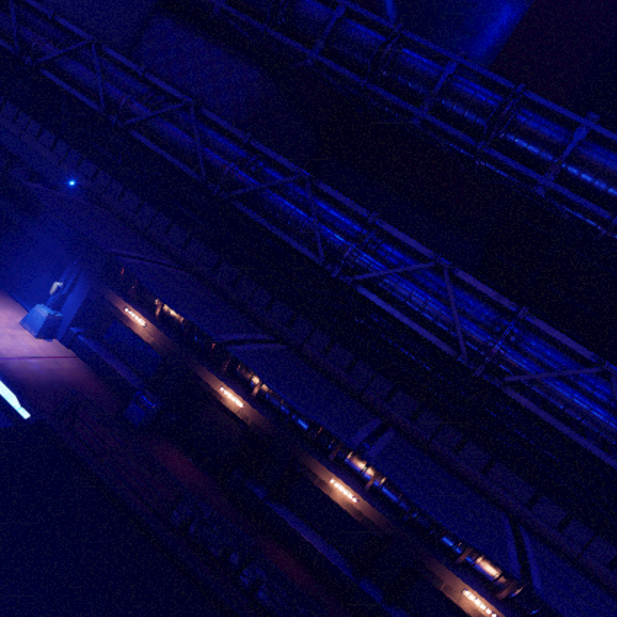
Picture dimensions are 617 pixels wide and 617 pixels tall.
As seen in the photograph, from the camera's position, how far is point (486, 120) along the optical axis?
16.7 meters

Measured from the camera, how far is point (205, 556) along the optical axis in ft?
42.3

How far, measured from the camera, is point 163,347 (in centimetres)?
1763

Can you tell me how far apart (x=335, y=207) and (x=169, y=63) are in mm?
12765

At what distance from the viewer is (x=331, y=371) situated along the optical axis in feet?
50.3

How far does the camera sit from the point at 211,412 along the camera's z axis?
17.4m

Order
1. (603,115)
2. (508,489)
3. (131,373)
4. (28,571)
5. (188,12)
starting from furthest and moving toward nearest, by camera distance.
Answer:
1. (603,115)
2. (188,12)
3. (131,373)
4. (508,489)
5. (28,571)

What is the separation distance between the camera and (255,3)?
2031 cm

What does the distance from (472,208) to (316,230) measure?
583 inches

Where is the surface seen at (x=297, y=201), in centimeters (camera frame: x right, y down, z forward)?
(-33, -350, 1573)

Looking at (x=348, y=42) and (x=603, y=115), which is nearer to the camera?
(x=348, y=42)

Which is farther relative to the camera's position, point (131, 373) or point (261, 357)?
point (131, 373)

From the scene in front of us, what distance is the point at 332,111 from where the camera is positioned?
91.9ft

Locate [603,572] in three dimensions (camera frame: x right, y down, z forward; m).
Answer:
(8.23, 7.39, 12.29)

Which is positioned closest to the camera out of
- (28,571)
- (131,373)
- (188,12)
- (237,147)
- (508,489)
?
(28,571)

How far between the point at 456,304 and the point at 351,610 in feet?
33.6

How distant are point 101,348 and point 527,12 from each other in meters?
27.6

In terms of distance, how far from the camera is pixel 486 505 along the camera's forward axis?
12259 millimetres

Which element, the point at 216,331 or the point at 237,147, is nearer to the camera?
the point at 216,331

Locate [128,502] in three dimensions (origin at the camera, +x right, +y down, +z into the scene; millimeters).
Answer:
(-5079, 5551, 13106)

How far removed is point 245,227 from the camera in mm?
16929

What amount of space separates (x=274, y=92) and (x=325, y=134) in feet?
24.7

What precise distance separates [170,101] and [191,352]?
374 inches
